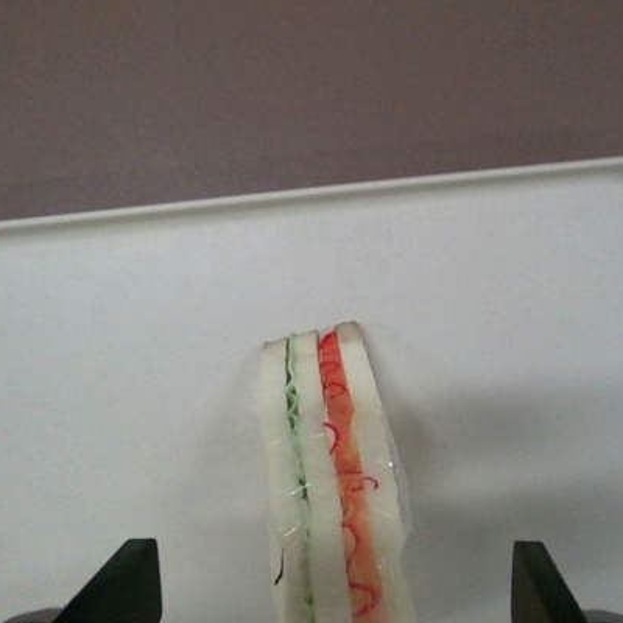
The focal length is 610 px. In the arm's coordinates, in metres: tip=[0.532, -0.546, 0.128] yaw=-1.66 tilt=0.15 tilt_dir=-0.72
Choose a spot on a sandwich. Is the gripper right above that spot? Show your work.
Sandwich: pixel (337, 513)
Going straight down, the gripper lands at: (337, 486)
Error right in the image ≈ 0.000 m
Error up in the image ≈ -0.008 m
Image right, in the arm's axes = (cos(yaw), sin(yaw)) = (cos(-1.66), sin(-1.66)) = (-0.089, -0.996)
Image up, in the arm's axes = (-sin(yaw), cos(yaw)) = (0.996, -0.089)
Move = error right × image right + error up × image up = 0.000 × (-0.089, -0.996) + (-0.008) × (0.996, -0.089) = (-0.008, 0.001) m
New position = tip + move = (0.532, -0.546) + (-0.008, 0.001) = (0.524, -0.545) m
Length of the move = √((-0.008)² + 0.001²) = 0.008 m
Lined up (within 0.02 m)? 0.008 < 0.02, so yes
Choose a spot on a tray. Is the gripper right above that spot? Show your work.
Tray: pixel (87, 366)
Going straight down, the gripper lands at: (337, 486)
Error right in the image ≈ -0.114 m
Error up in the image ≈ 0.044 m
Image right, in the arm's axes = (cos(yaw), sin(yaw)) = (cos(-1.66), sin(-1.66)) = (-0.089, -0.996)
Image up, in the arm's axes = (-sin(yaw), cos(yaw)) = (0.996, -0.089)
Move = error right × image right + error up × image up = -0.114 × (-0.089, -0.996) + 0.044 × (0.996, -0.089) = (0.054, 0.110) m
New position = tip + move = (0.532, -0.546) + (0.054, 0.110) = (0.586, -0.436) m
Length of the move = √(0.054² + 0.110²) = 0.123 m
Lined up (within 0.02 m)? 0.123 ≥ 0.02, so no
